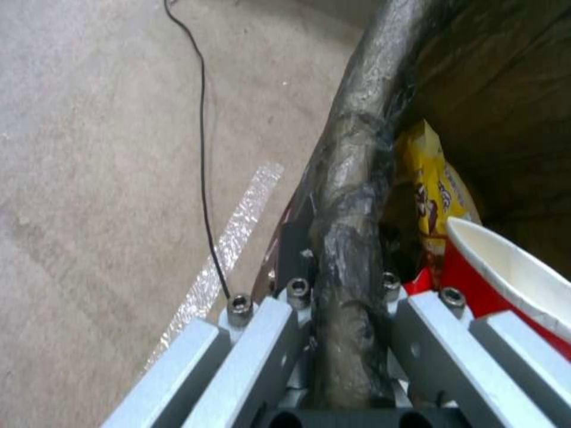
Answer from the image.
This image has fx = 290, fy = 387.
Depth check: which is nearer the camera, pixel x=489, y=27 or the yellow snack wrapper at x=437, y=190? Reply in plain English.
Pretty sure it's pixel x=489, y=27.
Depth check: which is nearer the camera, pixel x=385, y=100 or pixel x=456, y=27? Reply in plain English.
Pretty sure it's pixel x=385, y=100.
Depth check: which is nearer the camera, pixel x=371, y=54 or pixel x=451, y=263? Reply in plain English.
Pretty sure it's pixel x=371, y=54.
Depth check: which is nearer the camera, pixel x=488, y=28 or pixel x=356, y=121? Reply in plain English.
Pretty sure it's pixel x=356, y=121.
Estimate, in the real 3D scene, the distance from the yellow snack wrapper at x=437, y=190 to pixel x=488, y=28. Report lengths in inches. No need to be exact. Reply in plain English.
~3 inches
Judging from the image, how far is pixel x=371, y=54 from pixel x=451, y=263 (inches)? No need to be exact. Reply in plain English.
About 6 inches apart.
